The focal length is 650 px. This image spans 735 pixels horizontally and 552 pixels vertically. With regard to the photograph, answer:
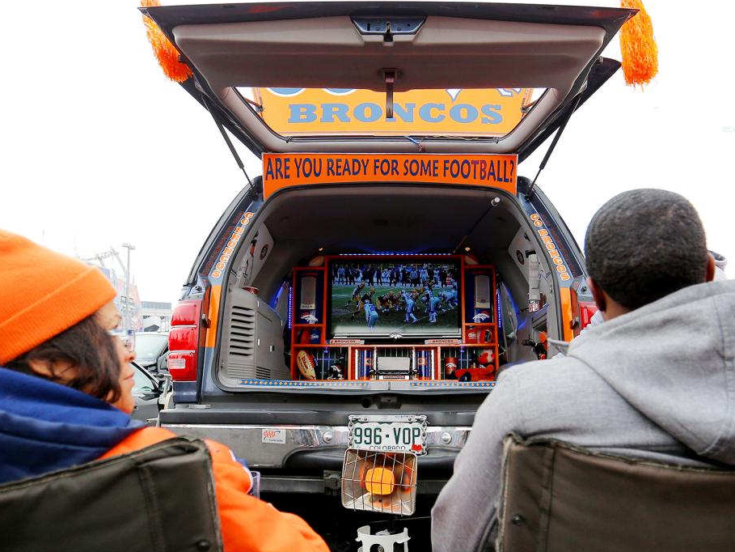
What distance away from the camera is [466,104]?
4163 mm

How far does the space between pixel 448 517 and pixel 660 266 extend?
24.7 inches

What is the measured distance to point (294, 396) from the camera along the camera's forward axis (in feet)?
10.6

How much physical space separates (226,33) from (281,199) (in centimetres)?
133

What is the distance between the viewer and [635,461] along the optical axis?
3.01 feet

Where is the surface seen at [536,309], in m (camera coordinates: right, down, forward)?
(1.20, 0.24, 4.52)

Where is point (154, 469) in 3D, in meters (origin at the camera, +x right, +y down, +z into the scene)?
(-0.31, 0.28, 0.95)

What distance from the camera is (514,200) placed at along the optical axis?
3.64 m

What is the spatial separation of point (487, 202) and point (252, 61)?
1967 millimetres

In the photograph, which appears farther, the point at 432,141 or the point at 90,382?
the point at 432,141

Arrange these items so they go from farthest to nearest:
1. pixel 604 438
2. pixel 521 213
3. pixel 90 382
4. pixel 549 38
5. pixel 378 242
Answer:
pixel 378 242 > pixel 521 213 > pixel 549 38 > pixel 90 382 > pixel 604 438

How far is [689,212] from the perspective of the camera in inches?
44.9

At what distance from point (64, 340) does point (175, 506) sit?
40 centimetres

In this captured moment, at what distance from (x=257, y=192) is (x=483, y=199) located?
53.7 inches

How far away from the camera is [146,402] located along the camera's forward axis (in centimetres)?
691

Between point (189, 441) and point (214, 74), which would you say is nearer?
point (189, 441)

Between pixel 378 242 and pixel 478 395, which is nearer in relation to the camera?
pixel 478 395

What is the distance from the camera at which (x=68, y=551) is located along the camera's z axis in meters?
0.92

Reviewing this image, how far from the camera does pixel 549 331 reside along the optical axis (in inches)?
139

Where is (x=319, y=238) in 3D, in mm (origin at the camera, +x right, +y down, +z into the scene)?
(-386, -304, 5375)

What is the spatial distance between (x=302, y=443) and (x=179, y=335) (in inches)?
35.6

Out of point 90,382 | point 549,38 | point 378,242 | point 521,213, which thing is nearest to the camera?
point 90,382

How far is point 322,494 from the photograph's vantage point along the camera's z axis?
301 centimetres
